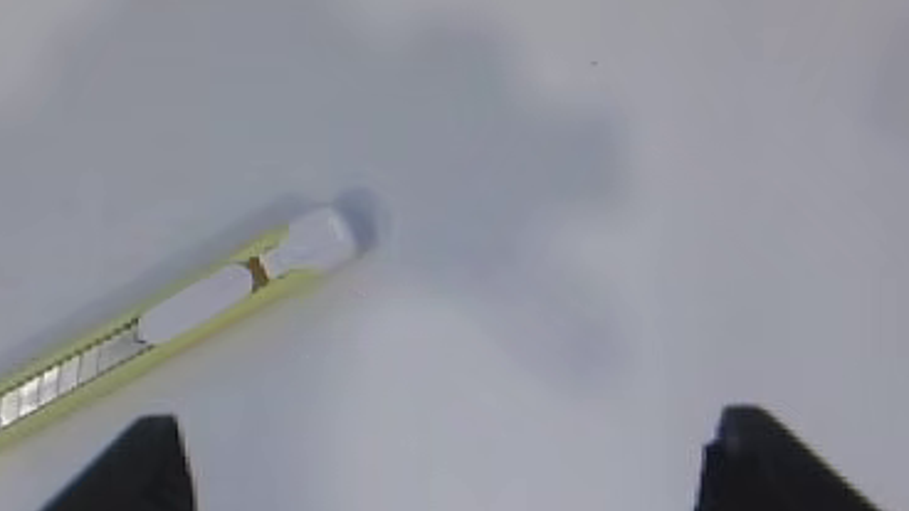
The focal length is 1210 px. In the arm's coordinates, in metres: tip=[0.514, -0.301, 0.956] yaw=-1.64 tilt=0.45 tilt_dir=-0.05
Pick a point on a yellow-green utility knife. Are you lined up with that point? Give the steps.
Yellow-green utility knife: at (60, 381)
Spot straight below the gripper: (430, 310)
Error right in the picture ≈ -0.084 m
Error up in the picture ≈ -0.015 m
Picture right, in the arm's axes = (cos(yaw), sin(yaw)) = (cos(-1.64), sin(-1.64)) = (-0.069, -0.998)
Picture up, in the arm's axes = (-sin(yaw), cos(yaw)) = (0.998, -0.069)
Move = error right · picture right + error up · picture up = -0.084 · (-0.069, -0.998) + (-0.015) · (0.998, -0.069) = (-0.009, 0.085) m
Target = tip + move = (0.514, -0.301) + (-0.009, 0.085) = (0.505, -0.216) m
Length of the move = √((-0.009)² + 0.085²) = 0.085 m
Lined up (within 0.02 m)? 0.085 ≥ 0.02, so no
